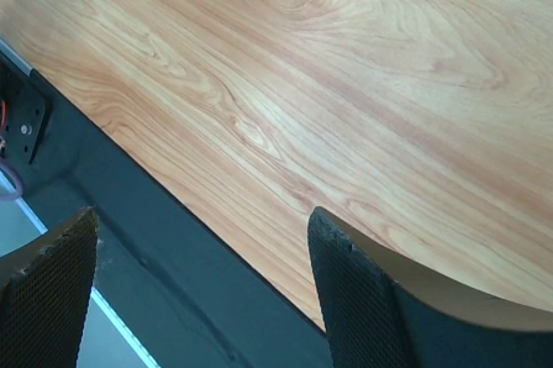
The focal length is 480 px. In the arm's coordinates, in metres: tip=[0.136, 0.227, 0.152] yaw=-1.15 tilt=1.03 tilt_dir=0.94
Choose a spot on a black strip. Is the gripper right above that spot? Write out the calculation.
Black strip: at (246, 358)
Where the gripper would land: (371, 186)
Error right in the picture ≈ -0.080 m
Error up in the picture ≈ -0.118 m
Picture right, in the arm's axes = (cos(yaw), sin(yaw)) = (cos(-1.15), sin(-1.15)) = (0.408, -0.913)
Picture up, in the arm's axes = (-sin(yaw), cos(yaw)) = (0.913, 0.408)
Move = error right × picture right + error up × picture up = -0.080 × (0.408, -0.913) + (-0.118) × (0.913, 0.408) = (-0.140, 0.025) m
Goal = tip + move = (0.136, 0.227) + (-0.140, 0.025) = (-0.004, 0.252) m
Length of the move = √((-0.140)² + 0.025²) = 0.142 m
Lined up (within 0.02 m)? 0.142 ≥ 0.02, so no
